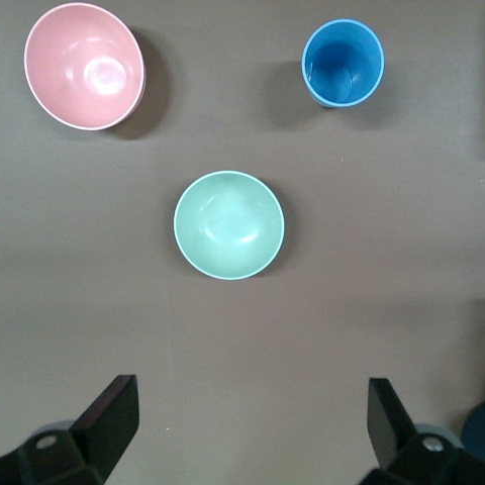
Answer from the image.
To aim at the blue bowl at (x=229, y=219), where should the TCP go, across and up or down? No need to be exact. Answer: left 57mm, up 50mm
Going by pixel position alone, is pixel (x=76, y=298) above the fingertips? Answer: yes
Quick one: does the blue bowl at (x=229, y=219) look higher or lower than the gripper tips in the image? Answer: higher
